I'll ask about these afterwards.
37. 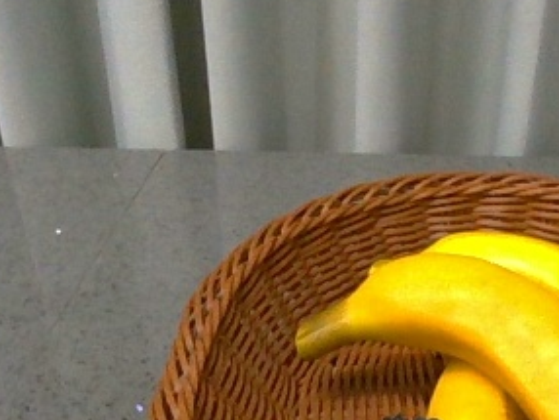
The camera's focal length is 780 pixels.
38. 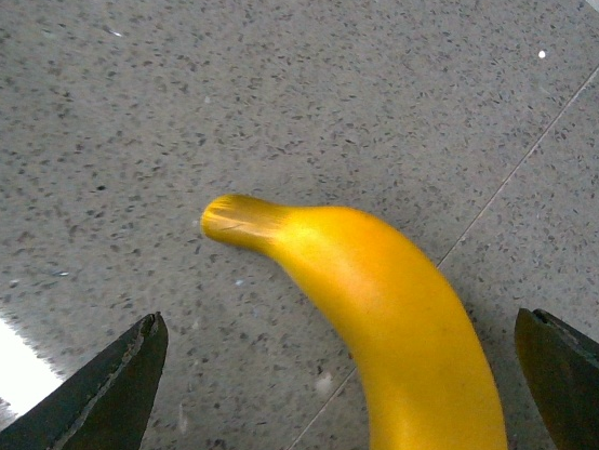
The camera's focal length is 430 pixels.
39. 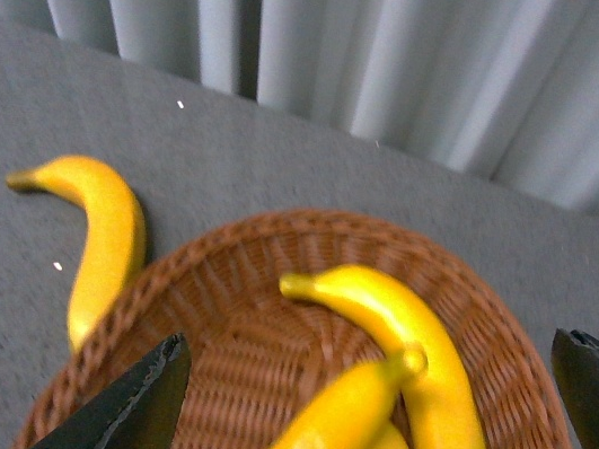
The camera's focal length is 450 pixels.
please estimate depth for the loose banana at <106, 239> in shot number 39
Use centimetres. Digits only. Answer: 31.3
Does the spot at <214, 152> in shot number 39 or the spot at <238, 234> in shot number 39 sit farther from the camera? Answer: spot at <214, 152> in shot number 39
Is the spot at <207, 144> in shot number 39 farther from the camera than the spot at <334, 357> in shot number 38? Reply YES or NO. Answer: YES.
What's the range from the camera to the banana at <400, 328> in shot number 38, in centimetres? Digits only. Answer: 12.3
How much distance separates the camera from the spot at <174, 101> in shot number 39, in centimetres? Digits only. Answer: 49.8
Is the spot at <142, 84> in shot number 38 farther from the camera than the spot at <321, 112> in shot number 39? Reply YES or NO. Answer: NO.
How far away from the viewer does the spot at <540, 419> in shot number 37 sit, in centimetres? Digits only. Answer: 24.7
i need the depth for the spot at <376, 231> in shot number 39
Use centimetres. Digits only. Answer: 30.8
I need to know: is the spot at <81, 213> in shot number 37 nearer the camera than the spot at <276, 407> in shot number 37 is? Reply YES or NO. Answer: NO.
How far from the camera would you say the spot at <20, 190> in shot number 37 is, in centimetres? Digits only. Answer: 57.2
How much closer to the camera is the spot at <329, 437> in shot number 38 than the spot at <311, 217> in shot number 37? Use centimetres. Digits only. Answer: 23.8
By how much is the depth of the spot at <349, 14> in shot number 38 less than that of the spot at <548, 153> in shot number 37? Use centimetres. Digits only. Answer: 44.4
